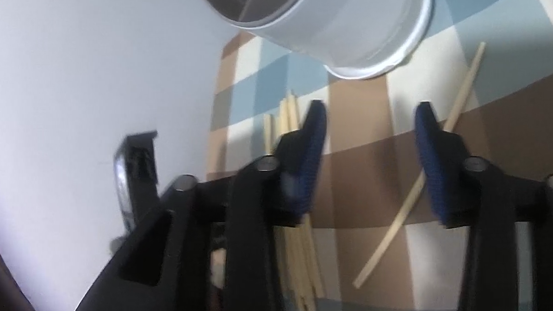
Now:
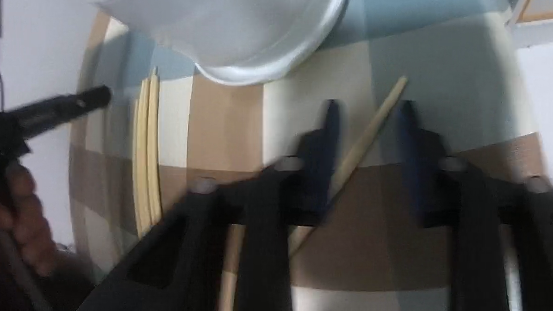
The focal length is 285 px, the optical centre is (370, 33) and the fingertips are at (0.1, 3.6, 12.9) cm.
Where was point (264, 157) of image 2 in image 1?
[394, 127]
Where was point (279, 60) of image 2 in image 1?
[395, 53]
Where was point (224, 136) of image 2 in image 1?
[361, 121]
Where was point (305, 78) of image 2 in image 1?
[415, 62]
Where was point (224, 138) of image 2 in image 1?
[361, 122]
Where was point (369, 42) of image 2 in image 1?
[455, 26]
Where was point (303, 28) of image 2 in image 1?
[407, 26]
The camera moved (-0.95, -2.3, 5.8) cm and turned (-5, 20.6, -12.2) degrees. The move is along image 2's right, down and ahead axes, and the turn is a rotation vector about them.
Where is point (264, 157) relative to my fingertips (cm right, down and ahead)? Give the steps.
In image 1: (394, 127)
Lens distortion: too large to triangulate
Estimated depth ≈ 13.7 cm
Right of the camera ≈ -5.8 cm
Down from the camera ≈ 6.7 cm
Offset = (right, down, depth) - fingertips = (-5.8, 6.7, 13.7) - (0.1, 3.6, 12.9) = (-5.9, 3.1, 0.8) cm
If I closed now, would that point be between the fingertips? no
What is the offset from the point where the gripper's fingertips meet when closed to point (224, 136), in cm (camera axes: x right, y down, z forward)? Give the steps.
In image 1: (361, 121)
Lens distortion: too large to triangulate
Estimated depth ≈ 14.6 cm
Right of the camera ≈ -8.8 cm
Down from the camera ≈ 6.2 cm
Offset = (right, down, depth) - fingertips = (-8.8, 6.2, 14.6) - (0.1, 3.6, 12.9) = (-8.9, 2.6, 1.7) cm
If I closed now, would that point be between the fingertips? no
